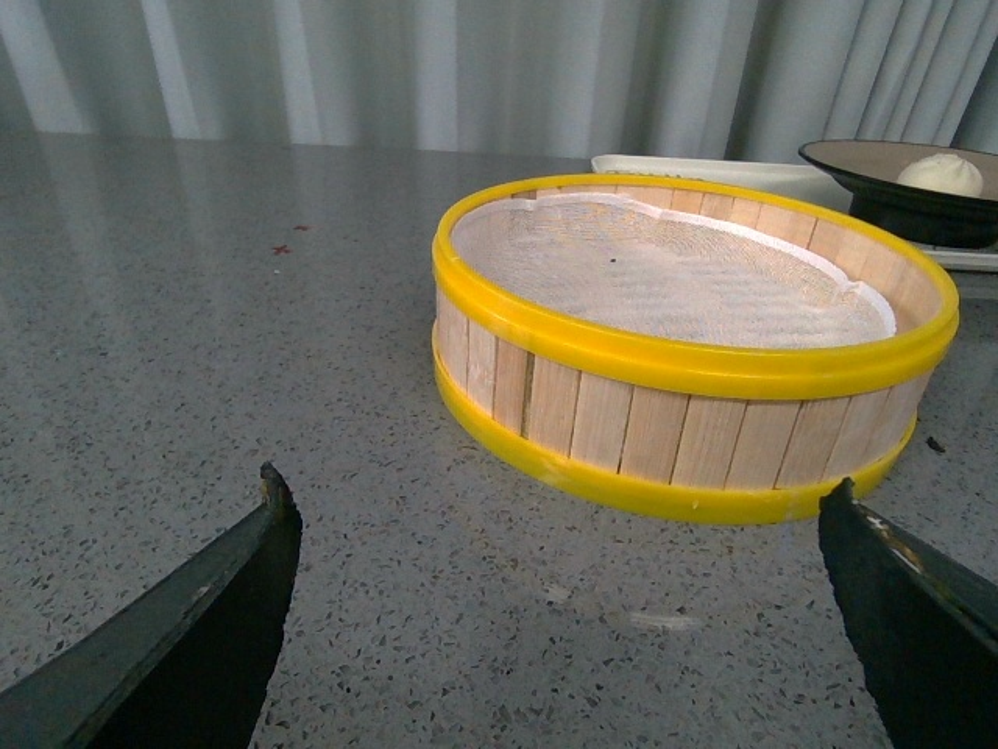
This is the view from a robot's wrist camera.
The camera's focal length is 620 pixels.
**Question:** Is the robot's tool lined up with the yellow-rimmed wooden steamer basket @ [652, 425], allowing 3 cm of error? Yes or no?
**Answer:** no

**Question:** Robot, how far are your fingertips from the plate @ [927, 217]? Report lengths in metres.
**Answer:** 0.431 m

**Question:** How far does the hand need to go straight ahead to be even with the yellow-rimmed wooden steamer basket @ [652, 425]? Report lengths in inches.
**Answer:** 3.3 in

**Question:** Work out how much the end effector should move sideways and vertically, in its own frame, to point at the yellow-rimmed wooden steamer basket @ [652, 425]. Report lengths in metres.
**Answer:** right: 0.039 m, down: 0.039 m

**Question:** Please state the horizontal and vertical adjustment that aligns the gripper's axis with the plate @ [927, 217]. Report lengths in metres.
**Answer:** right: 0.275 m, down: 0.039 m

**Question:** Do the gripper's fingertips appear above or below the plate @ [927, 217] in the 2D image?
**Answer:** below

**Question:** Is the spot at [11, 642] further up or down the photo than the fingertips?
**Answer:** down

